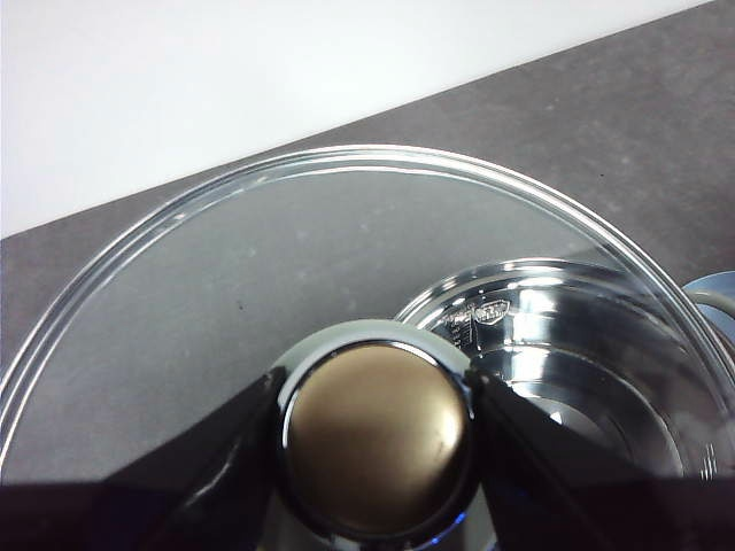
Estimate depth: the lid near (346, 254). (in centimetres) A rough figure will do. 61 cm
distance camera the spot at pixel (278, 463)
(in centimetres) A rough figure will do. 11 cm
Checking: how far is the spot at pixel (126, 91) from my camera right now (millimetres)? 651 mm
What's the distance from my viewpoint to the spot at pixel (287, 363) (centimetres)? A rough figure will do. 12 cm
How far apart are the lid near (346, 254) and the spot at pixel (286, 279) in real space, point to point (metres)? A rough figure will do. 0.08 m
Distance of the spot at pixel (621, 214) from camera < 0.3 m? No
